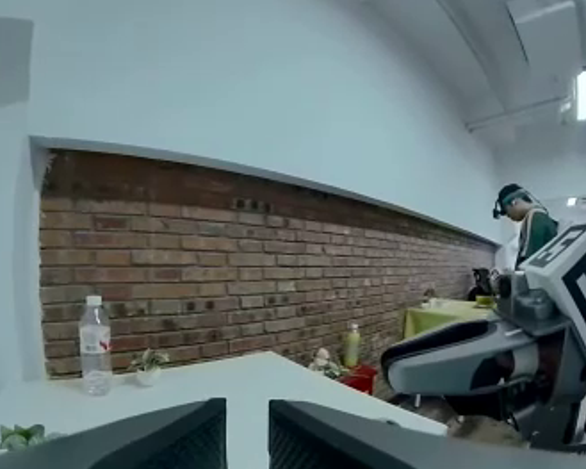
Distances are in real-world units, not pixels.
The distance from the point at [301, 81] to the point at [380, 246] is 3 feet.
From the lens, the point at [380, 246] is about 6 feet away.
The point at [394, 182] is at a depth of 5 feet.
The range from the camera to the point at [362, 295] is 5 feet.
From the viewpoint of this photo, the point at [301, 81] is 4 feet away.
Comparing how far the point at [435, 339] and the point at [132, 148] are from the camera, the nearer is the point at [435, 339].
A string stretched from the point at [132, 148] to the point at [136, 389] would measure 2 feet.
